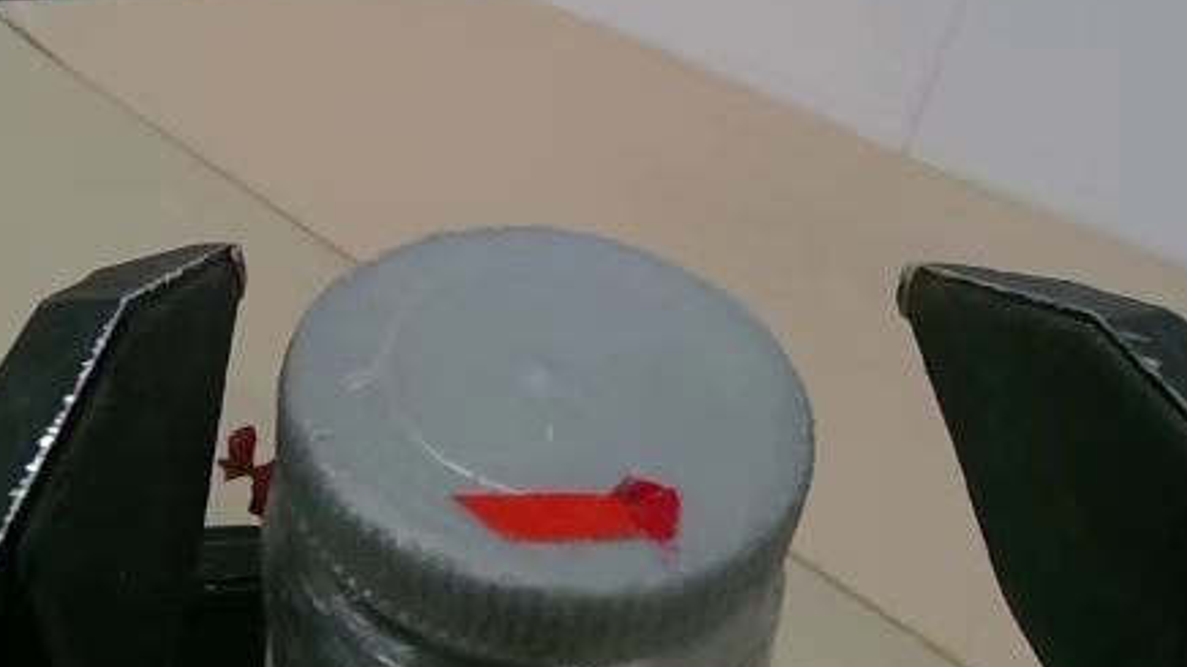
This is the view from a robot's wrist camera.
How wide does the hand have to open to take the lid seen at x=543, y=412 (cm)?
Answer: 4cm, roughly.
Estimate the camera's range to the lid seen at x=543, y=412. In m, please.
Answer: About 0.08m.
